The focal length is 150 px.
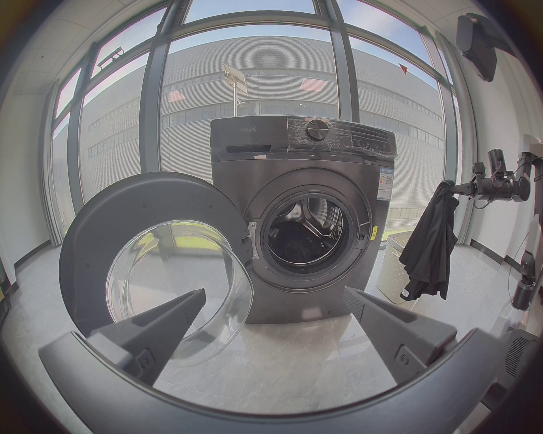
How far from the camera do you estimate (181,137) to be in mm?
939

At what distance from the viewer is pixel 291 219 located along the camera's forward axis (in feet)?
2.421

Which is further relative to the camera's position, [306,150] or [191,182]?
[306,150]

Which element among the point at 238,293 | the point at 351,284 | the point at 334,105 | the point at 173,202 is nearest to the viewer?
the point at 173,202

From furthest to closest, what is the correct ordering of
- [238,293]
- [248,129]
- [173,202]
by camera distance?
[248,129], [238,293], [173,202]

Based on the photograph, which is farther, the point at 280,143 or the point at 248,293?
the point at 280,143

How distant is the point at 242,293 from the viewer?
29.9 cm

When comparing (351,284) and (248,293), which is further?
(351,284)

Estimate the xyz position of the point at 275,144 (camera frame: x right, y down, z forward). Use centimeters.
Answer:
(1.2, -19.1, 36.6)

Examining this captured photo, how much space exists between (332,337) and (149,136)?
5.553 ft

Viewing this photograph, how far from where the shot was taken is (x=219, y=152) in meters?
0.376

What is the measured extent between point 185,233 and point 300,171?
1.070 feet

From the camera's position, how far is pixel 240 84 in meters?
0.835

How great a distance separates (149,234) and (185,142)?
1.063 metres

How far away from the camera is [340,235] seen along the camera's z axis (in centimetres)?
53.5

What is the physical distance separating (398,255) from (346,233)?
18.15 inches

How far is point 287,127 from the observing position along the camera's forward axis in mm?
359

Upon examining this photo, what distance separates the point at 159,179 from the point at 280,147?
0.296m

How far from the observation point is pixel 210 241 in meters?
0.287

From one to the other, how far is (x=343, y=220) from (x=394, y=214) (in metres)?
1.156

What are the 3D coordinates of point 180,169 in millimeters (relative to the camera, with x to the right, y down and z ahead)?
(-708, -367, 1012)

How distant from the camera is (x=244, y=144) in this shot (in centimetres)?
36.3

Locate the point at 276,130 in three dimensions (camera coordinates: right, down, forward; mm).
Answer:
(14, -231, 360)
